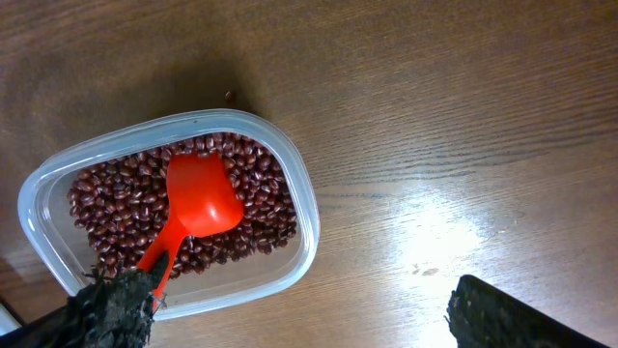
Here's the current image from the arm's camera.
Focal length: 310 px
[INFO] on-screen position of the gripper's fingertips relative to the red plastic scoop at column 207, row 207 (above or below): Below.
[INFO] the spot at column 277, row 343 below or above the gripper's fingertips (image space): Below.
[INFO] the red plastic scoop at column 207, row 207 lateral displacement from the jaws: Left by 6 cm.
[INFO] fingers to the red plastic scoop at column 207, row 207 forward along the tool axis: 9 cm.
